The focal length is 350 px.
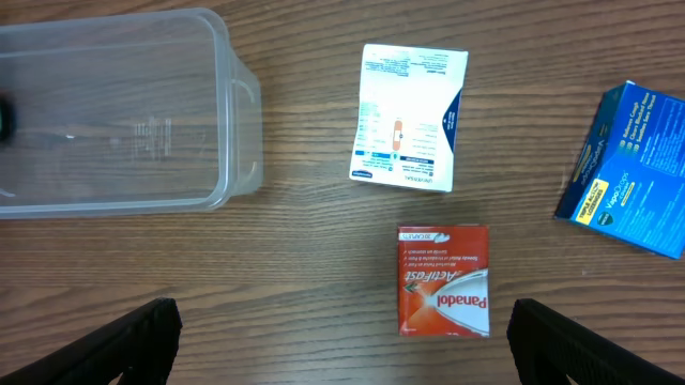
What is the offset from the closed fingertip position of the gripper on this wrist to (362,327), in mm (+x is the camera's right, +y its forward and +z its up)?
(21, 216, -88)

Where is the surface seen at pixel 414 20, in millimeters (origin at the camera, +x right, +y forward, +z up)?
(66, 304, 150)

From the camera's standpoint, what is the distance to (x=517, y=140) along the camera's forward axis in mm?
294

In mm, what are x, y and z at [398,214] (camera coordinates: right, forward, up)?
(52, 307, -21)

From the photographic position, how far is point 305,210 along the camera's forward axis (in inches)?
12.48

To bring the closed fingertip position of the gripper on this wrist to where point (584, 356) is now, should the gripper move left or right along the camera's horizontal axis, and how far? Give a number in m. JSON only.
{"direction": "right", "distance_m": 0.047}

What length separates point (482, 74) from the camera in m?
0.298

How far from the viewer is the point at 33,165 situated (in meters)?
0.351

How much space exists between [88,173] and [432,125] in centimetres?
33.3

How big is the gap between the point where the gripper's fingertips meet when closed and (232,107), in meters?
0.173

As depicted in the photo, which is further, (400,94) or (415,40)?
(415,40)

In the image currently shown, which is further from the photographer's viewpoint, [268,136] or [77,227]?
[77,227]

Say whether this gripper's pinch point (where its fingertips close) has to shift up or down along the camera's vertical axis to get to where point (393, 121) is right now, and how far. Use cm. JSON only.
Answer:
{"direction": "up", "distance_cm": 8.9}

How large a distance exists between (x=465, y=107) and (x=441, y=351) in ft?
0.701

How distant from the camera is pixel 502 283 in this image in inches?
11.67

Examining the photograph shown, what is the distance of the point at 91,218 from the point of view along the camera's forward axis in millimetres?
343

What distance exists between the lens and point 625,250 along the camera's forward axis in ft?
0.932

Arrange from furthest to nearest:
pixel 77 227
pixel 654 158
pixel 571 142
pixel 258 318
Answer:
pixel 77 227 → pixel 258 318 → pixel 571 142 → pixel 654 158

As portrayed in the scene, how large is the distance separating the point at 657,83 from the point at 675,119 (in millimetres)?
49

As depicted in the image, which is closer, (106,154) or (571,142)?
(571,142)

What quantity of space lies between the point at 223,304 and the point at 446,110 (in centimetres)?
26.3

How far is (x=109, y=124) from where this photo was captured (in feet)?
1.117

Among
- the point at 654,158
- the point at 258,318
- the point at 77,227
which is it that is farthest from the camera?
the point at 77,227

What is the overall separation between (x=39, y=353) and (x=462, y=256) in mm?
427

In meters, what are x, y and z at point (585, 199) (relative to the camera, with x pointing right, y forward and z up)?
(0.186, 0.260, -0.006)

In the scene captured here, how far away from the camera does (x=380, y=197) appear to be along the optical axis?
1.013 feet

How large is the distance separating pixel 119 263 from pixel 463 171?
33.9 cm
